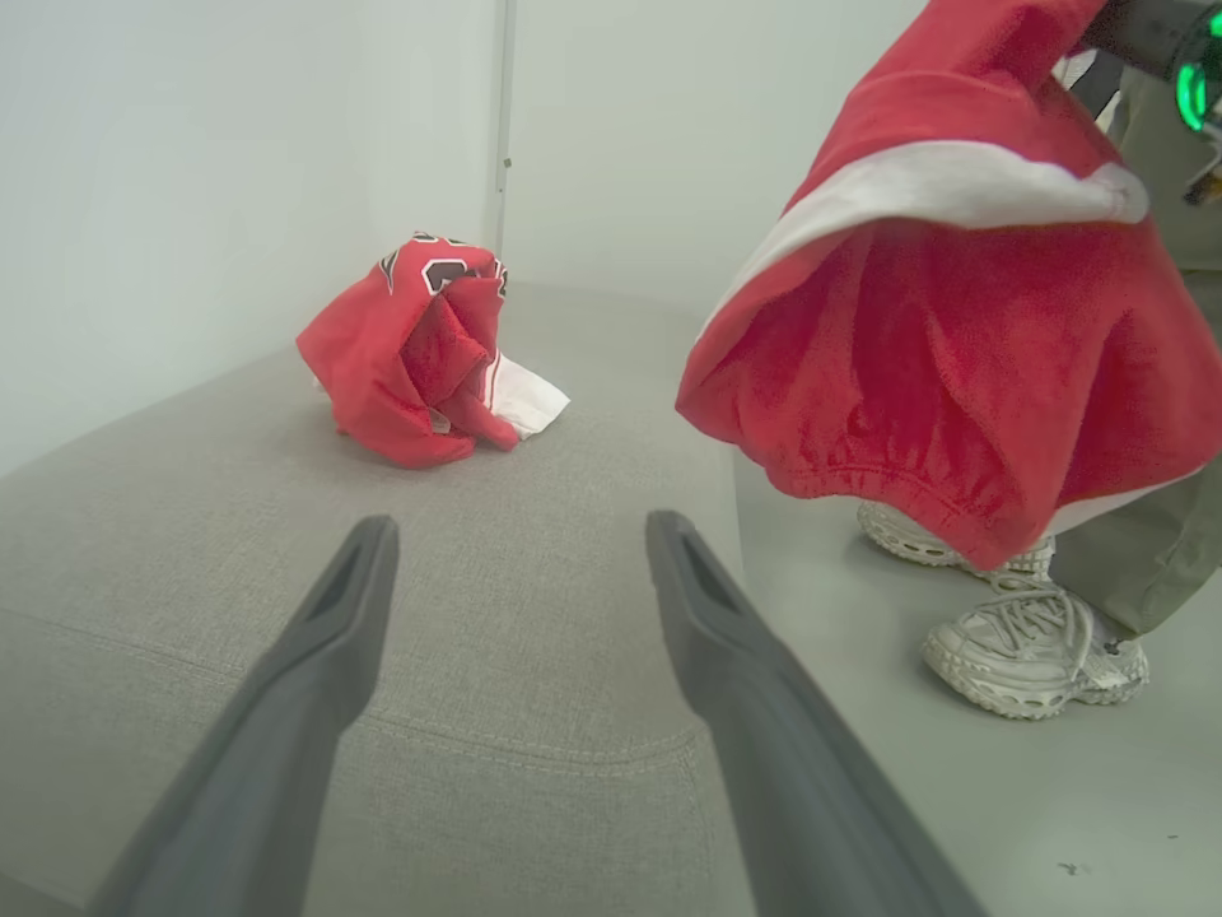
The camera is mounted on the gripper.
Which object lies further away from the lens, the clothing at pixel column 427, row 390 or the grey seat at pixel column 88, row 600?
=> The clothing.
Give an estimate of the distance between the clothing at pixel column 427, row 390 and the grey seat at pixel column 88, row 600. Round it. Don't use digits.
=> Twenty-three centimetres.
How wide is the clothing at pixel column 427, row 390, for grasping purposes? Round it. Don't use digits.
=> Twelve centimetres.
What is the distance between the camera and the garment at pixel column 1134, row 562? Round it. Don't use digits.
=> Sixty-two centimetres.
